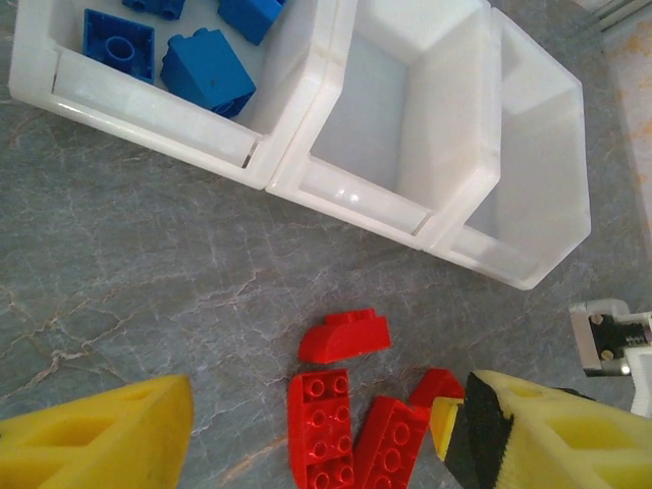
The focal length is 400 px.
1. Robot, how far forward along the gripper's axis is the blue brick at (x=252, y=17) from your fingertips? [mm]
That'd be 210 millimeters.
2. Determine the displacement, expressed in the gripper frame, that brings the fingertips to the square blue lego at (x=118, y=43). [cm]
Move 10.6 centimeters to the left, 7.7 centimeters up and 15.4 centimeters forward.
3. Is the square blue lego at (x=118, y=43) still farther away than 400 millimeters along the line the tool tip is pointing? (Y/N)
N.
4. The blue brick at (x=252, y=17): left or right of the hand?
Confirmed: left.
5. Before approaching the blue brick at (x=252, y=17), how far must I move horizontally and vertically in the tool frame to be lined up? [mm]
To center the blue brick at (x=252, y=17) on the tool axis, the gripper moves 47 millimeters to the left and 91 millimeters up.
